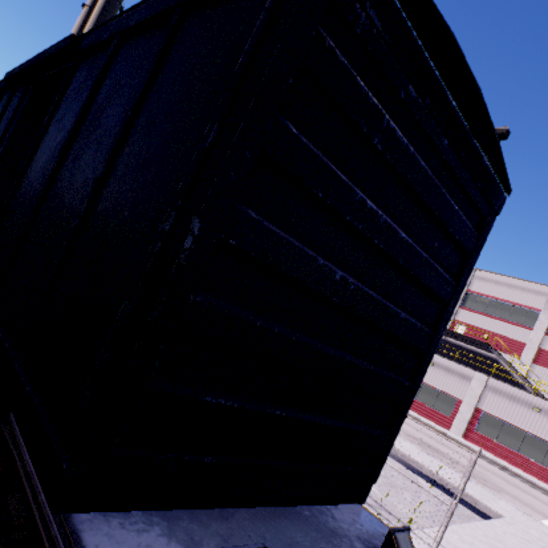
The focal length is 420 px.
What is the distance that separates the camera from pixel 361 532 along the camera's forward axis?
335 centimetres

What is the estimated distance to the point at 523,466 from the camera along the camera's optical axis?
26862 mm

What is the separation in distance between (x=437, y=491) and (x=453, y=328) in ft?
100

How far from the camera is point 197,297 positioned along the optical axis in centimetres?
227

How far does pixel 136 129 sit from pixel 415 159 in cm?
208

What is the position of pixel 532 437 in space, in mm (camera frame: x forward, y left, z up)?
(27248, -17392, -10959)

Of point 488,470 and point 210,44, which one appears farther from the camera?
point 488,470

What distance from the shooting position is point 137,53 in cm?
390

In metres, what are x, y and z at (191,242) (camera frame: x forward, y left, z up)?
(2.16, 0.41, 0.15)

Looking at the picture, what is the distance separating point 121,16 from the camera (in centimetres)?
448

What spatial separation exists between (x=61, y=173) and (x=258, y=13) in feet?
8.54

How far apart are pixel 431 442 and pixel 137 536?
2411 cm

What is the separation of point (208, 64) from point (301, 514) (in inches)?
129

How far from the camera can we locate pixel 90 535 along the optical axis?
6.61ft

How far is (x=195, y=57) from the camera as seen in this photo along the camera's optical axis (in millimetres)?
2957

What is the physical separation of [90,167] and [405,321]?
2963 millimetres

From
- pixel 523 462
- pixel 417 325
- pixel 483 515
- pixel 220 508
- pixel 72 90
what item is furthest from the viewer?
pixel 523 462

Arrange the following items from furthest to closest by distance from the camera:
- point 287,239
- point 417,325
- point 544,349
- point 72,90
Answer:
point 544,349 → point 72,90 → point 417,325 → point 287,239

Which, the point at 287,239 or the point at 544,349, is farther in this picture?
the point at 544,349

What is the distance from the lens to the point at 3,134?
7306mm

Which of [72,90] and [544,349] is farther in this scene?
[544,349]

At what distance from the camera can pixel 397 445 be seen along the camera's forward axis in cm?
1605

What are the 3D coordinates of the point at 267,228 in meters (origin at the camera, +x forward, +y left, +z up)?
(2.45, 0.03, 0.25)
